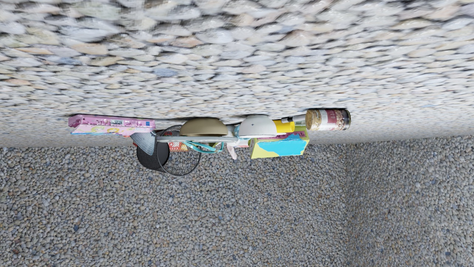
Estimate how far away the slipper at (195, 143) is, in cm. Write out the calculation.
Edge pixels: (157, 141), (237, 141)
True span across the line of sight ≈ 25.2 cm
Span in the image = 237 − 157 = 80 px
Focal length ≈ 340 px
Distance = focal length × true span ÷ span in the image = 340 × 25.2 ÷ 80 = 107.1 cm
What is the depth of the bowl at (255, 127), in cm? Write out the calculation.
Edge pixels: (238, 132), (277, 130)
True span across the line of sight ≈ 11.5 cm
Span in the image = √((277 − 238)² + (132 − 130)²) = 39 px
Distance = focal length × true span ÷ span in the image = 340 × 11.5 ÷ 39 = 100.3 cm
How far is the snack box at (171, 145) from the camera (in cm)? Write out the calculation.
Edge pixels: (133, 145), (186, 145)
True span across the line of sight ≈ 23.8 cm
Span in the image = 186 − 133 = 53 px
Distance = focal length × true span ÷ span in the image = 340 × 23.8 ÷ 53 = 152.7 cm
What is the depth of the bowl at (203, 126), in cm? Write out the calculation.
Edge pixels: (180, 129), (227, 129)
True span across the line of sight ≈ 14.8 cm
Span in the image = 227 − 180 = 47 px
Distance = focal length × true span ÷ span in the image = 340 × 14.8 ÷ 47 = 107.1 cm
